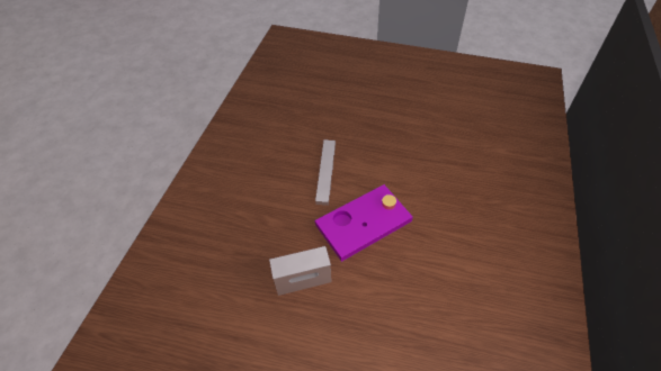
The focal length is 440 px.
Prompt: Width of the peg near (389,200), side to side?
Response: 1.1 inches

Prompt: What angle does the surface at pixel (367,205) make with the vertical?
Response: 90 degrees

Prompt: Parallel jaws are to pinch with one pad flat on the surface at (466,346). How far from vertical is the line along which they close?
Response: 0 degrees

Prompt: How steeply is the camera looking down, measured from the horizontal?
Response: 52 degrees

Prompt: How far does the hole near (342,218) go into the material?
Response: 0.6 inches

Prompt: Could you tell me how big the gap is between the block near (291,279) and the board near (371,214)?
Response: 1.1 inches

